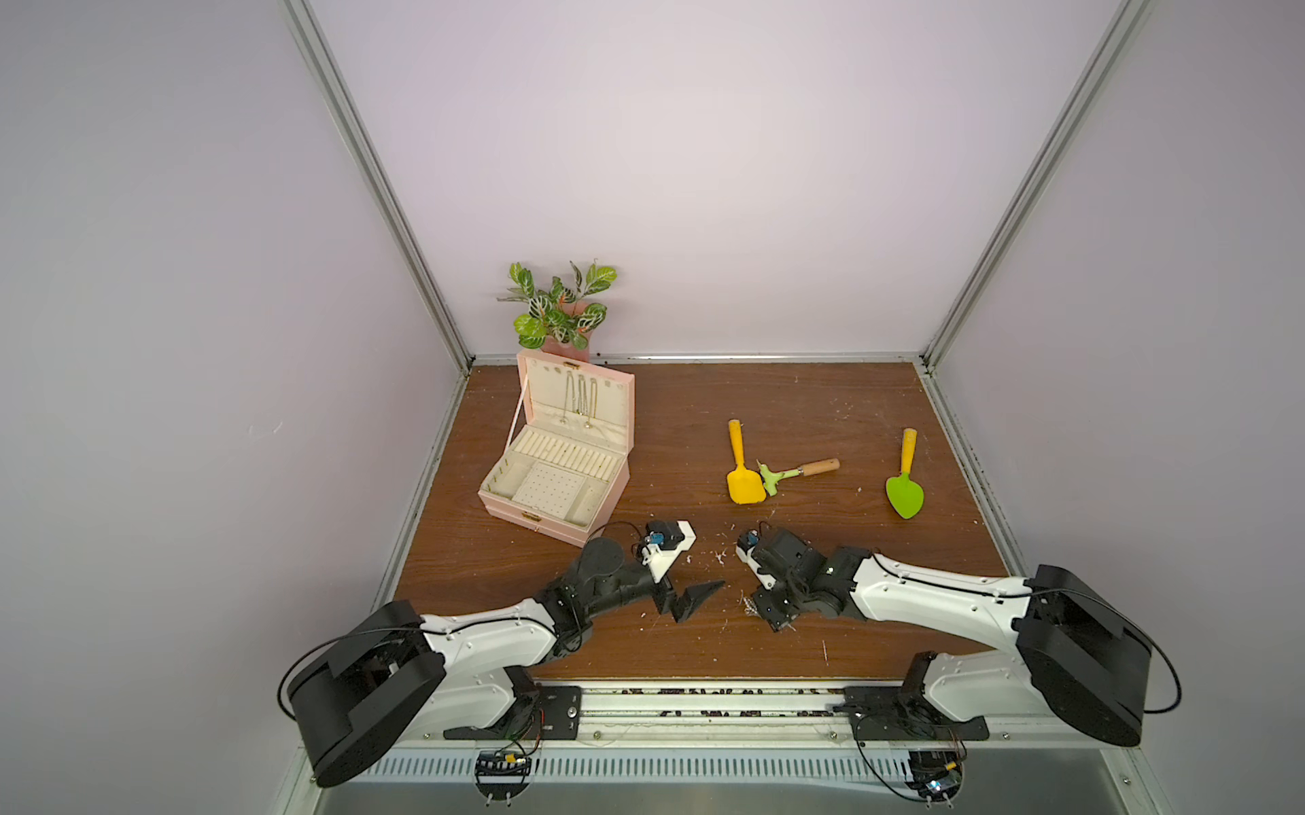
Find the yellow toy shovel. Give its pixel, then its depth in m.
(745, 485), 0.998 m
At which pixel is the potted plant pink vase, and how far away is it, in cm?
(559, 321), 90.6 cm
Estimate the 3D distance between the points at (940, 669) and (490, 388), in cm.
103.3
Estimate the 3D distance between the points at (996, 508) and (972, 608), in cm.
66.8
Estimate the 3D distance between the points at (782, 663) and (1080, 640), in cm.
44.2
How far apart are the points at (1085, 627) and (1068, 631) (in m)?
0.015
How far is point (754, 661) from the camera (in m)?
0.802
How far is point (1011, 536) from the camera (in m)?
0.986
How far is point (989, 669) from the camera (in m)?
0.551
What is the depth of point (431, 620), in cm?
50.0
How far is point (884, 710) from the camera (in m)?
0.746
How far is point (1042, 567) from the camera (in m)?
0.473
